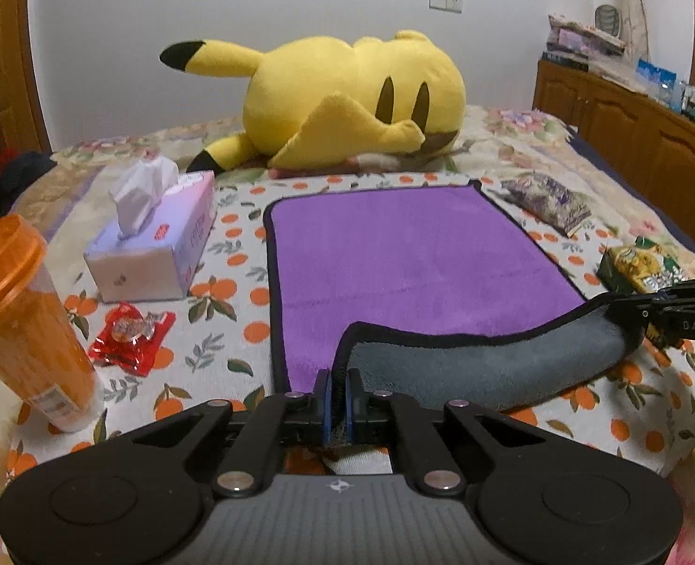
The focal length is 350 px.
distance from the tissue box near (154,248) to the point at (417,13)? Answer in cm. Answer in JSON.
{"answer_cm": 167.3}
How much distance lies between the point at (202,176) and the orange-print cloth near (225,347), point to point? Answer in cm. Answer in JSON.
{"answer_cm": 20.9}
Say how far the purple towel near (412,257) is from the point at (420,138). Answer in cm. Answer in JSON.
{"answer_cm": 28.6}
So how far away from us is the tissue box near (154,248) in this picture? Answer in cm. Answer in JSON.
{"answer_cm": 25.0}
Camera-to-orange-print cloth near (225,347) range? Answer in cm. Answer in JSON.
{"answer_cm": 24.7}
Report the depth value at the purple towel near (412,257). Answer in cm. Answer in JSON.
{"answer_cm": 33.4}
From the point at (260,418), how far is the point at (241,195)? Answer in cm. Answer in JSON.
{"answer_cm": 40.6}
